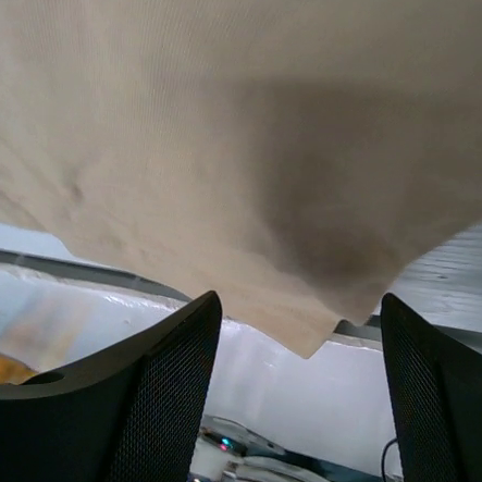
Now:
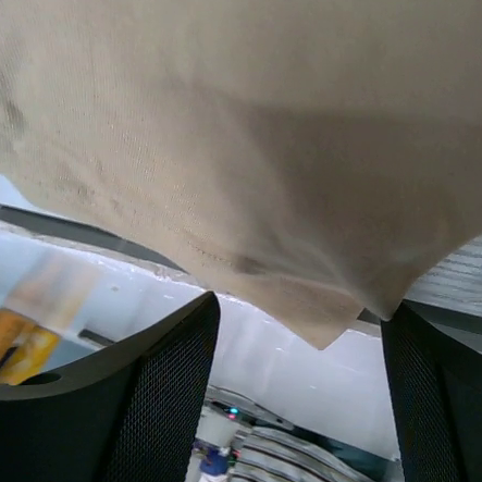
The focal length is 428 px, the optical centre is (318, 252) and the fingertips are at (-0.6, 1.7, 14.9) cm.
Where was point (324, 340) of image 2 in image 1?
[309, 349]
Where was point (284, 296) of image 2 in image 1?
[273, 316]
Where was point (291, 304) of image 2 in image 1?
[279, 320]
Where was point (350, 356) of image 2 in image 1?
[337, 366]
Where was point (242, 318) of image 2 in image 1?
[237, 340]
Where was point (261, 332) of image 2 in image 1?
[254, 352]
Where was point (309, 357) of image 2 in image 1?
[299, 372]
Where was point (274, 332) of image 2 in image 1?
[266, 350]
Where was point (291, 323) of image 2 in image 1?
[280, 337]
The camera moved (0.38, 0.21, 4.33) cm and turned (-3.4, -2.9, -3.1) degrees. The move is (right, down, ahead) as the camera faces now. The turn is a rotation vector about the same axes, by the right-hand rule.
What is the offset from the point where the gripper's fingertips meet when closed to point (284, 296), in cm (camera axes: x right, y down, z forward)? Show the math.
Same point in image 1: (273, 316)
Lens distortion: small
With the camera's turn undone = (273, 316) rotated by (3.4, 2.9, 3.1) degrees = (292, 288)
Shift in x = 292 - 284 = 8 px, too small to triangulate
Depth ≈ 16.0 cm
Right of the camera = (x - centre x) × depth / focal length = (284 - 318) × 16.0 / 428 = -1.3 cm
Down from the camera = (y - centre y) × depth / focal length = (296 - 252) × 16.0 / 428 = 1.6 cm
Offset = (right, down, depth) - fingertips = (-1.3, 1.6, 16.0) - (-0.6, 1.7, 14.9) = (-0.7, -0.1, 1.1) cm
Would the fingertips close on that exact spot? maybe
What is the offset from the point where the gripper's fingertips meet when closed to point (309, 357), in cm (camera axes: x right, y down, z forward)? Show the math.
Same point in image 1: (299, 372)
Lens distortion: small
With the camera's turn undone = (299, 372) rotated by (3.4, 2.9, 3.1) degrees = (315, 344)
Shift in y = 344 - 357 = -13 px
Pixels from centre = 344 - 252 = 92 px
Depth = (focal length × move down - pixels from centre × move ahead) / shift = (428 × 0.21 - 92 × 4.33) / (-13) = (89.88 - 398.36) / (-13) = -308.48 / (-13) = 23.7 cm
Right of the camera = (x - centre x) × depth / focal length = (309 - 318) × 23.7 / 428 = -0.5 cm
Down from the camera = (y - centre y) × depth / focal length = (357 - 252) × 23.7 / 428 = 5.8 cm
Offset = (right, down, depth) - fingertips = (-0.5, 5.8, 23.7) - (-0.6, 1.7, 14.9) = (0.1, 4.1, 8.8) cm
Would the fingertips close on that exact spot? no
